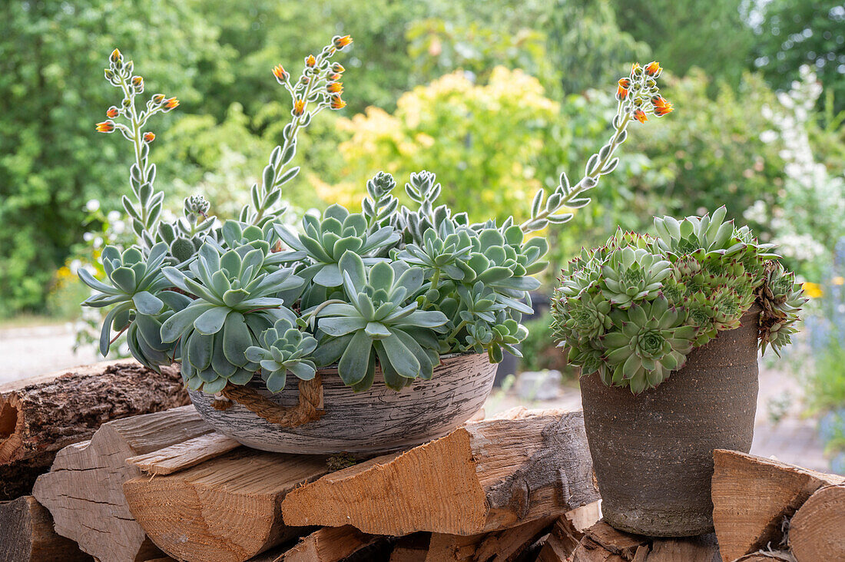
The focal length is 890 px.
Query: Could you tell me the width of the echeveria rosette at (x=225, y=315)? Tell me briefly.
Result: Approximately 13.9 centimetres.
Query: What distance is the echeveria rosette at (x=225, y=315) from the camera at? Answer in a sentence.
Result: I'd estimate 80.1 centimetres.
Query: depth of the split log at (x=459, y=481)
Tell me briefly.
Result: Estimated at 77.2 centimetres.
